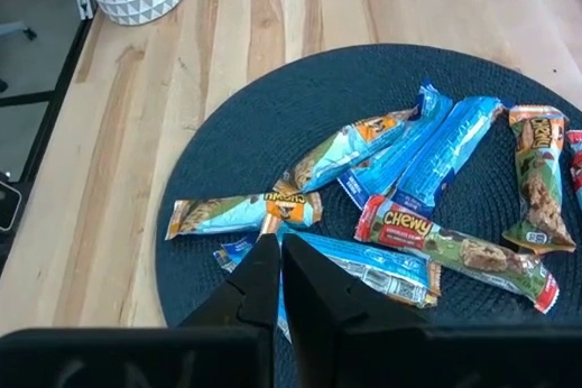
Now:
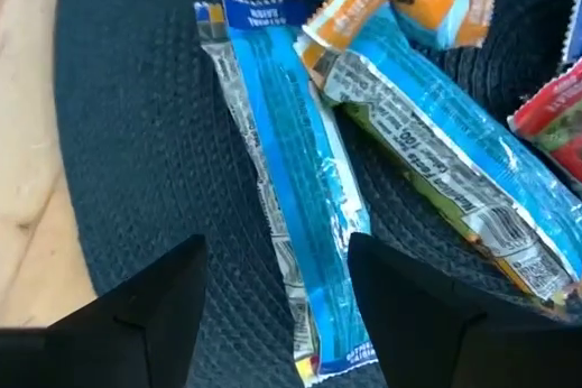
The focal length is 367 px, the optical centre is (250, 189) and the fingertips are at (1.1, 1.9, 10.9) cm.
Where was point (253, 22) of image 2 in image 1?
[238, 250]
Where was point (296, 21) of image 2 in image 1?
[254, 241]
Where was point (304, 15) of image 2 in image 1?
[255, 238]
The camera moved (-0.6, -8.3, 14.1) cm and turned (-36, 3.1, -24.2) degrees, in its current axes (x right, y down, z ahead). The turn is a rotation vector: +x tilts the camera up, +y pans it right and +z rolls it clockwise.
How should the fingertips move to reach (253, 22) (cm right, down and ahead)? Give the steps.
Match in image 1: (238, 250)
Lens distortion: small
Without the rotation = (238, 250) rotated by (36, -3.1, 24.2) degrees = (242, -4)
Parallax in y = -4 - 22 = -26 px
Pixels from centre = -4 - 189 = -193 px
Depth = (focal length · move down - pixels from centre · move ahead) / parallax = (367 · (-8.3) - (-193) · 14.1) / (-26) = (-3046.1 - (-2721.3)) / (-26) = -324.8 / (-26) = 12.5 cm
Right of the camera = (x - centre x) · depth / focal length = (253 - 250) · 12.5 / 367 = 0.1 cm
Down from the camera = (y - centre y) · depth / focal length = (22 - 189) · 12.5 / 367 = -5.7 cm
Offset = (right, down, depth) - fingertips = (0.1, -5.7, 12.5) - (1.1, 1.9, 10.9) = (-1.0, -7.6, 1.6) cm
Between the fingers? no
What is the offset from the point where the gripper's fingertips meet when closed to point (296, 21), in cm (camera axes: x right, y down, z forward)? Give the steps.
Match in image 1: (254, 241)
Lens distortion: small
Without the rotation = (254, 241) rotated by (36, -3.1, 24.2) degrees = (263, -6)
Parallax in x = 263 - 296 = -33 px
Pixels from centre = 263 - 250 = 13 px
Depth = (focal length · move right - pixels from centre · move ahead) / parallax = (367 · (-0.6) - 13 · 14.1) / (-33) = (-220.2 - 183.3) / (-33) = -403.5 / (-33) = 12.2 cm
Right of the camera = (x - centre x) · depth / focal length = (296 - 250) · 12.2 / 367 = 1.5 cm
Down from the camera = (y - centre y) · depth / focal length = (21 - 189) · 12.2 / 367 = -5.6 cm
Offset = (right, down, depth) - fingertips = (1.5, -5.6, 12.2) - (1.1, 1.9, 10.9) = (0.4, -7.5, 1.3) cm
Between the fingers? no
